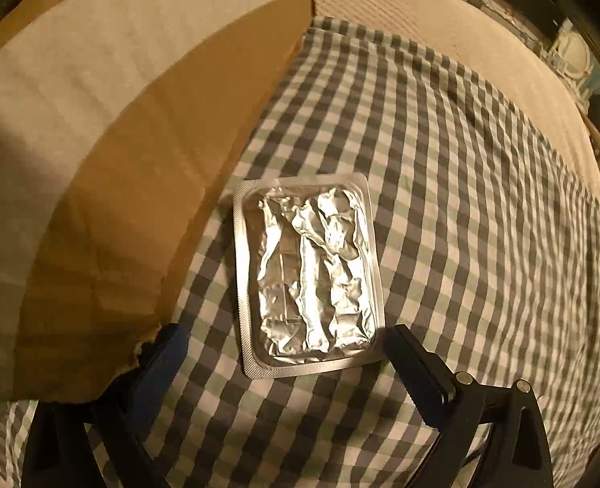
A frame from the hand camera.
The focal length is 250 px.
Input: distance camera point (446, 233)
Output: The estimated depth of point (446, 233) from the camera is 4.8 inches.
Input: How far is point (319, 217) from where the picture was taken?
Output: The distance between the lens and point (319, 217) is 4.5 inches.
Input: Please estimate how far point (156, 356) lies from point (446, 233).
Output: The direct distance between point (156, 356) and point (446, 233) works out to 5.9 inches.
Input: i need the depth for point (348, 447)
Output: From the lens, point (348, 447) is about 3.2 inches away.
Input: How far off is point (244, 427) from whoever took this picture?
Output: In camera coordinates, point (244, 427) has a depth of 3.2 inches.
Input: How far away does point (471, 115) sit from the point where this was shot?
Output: Point (471, 115) appears at a camera distance of 6.3 inches.
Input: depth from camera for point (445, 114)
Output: Measured from the camera, point (445, 114) is 6.2 inches away.
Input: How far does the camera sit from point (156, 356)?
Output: As far as I can tell, point (156, 356) is 2.8 inches from the camera.
